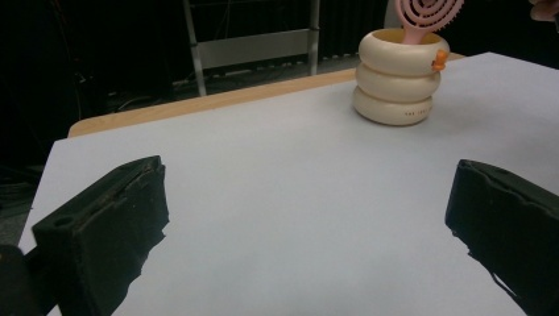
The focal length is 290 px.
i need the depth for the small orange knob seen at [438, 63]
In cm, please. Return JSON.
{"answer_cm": 31.0}
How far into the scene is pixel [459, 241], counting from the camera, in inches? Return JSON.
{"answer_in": 8.7}
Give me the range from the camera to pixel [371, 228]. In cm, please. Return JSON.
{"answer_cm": 23.3}
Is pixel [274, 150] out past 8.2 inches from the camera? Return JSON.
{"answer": true}
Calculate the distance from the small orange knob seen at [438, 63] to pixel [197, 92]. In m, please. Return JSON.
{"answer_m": 1.797}
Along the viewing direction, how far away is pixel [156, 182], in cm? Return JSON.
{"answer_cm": 7.9}
